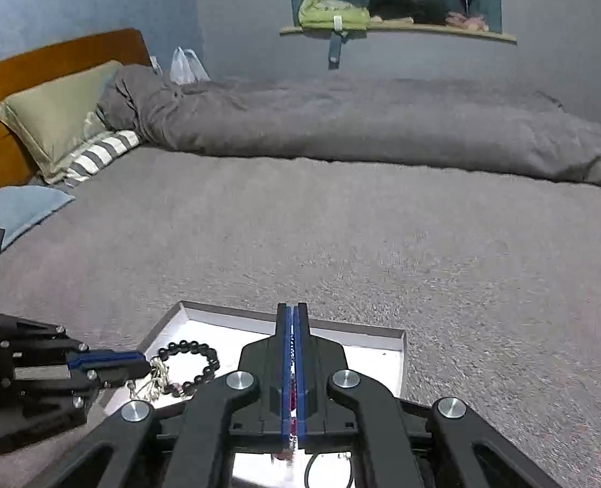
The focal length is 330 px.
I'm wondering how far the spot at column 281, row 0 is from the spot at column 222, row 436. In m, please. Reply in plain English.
The spot at column 281, row 0 lies at a distance from the spot at column 222, row 436 of about 2.439 m.

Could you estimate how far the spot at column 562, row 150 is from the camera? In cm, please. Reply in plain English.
The z-distance from the camera to the spot at column 562, row 150 is 60.2 cm.

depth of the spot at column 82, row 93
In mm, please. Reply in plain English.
The depth of the spot at column 82, row 93 is 1028 mm.

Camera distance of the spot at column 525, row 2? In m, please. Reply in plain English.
The spot at column 525, row 2 appears at a camera distance of 1.320 m.

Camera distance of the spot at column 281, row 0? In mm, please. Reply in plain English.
The range from the camera to the spot at column 281, row 0 is 1818 mm.

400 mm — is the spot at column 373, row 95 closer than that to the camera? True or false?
False

